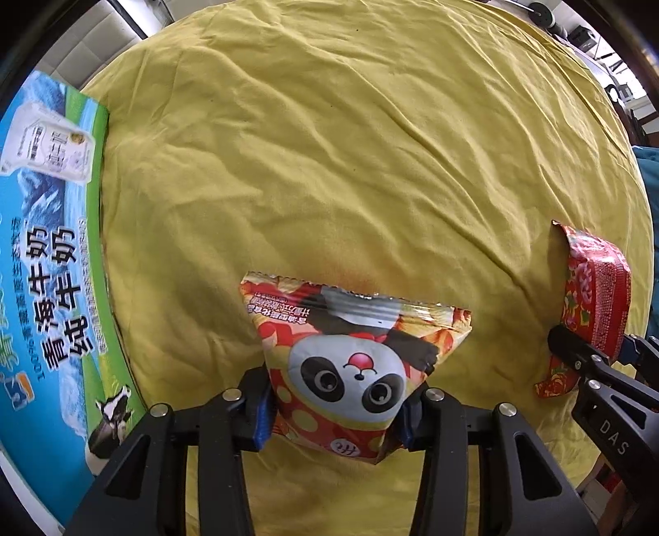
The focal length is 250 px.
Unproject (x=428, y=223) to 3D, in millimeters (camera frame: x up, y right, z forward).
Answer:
(24, 42, 100)

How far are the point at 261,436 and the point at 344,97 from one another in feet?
0.448

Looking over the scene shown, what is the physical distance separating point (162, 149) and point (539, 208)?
19.6 centimetres

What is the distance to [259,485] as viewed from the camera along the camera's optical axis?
4.38 inches

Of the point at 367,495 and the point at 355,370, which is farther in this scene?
the point at 367,495

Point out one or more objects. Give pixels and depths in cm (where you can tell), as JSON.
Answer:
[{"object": "panda snack bag", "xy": [350, 354], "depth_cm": 7.6}, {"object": "yellow cloth", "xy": [329, 144], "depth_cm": 9.5}, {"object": "red packet", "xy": [597, 297]}]

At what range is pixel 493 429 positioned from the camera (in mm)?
63

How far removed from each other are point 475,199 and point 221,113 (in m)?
0.124

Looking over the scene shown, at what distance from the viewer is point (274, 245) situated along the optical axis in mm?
100

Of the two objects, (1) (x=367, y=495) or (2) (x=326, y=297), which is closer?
(2) (x=326, y=297)

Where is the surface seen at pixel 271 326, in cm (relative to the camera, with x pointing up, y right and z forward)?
(-1.6, -2.0, 8.6)

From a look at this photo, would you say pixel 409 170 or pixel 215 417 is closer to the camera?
pixel 215 417

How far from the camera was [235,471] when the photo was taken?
0.161ft

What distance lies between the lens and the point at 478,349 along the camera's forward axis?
105 millimetres

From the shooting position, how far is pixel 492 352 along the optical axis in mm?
105

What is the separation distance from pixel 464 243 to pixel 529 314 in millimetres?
57

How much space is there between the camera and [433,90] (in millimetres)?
92

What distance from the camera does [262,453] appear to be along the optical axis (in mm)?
110
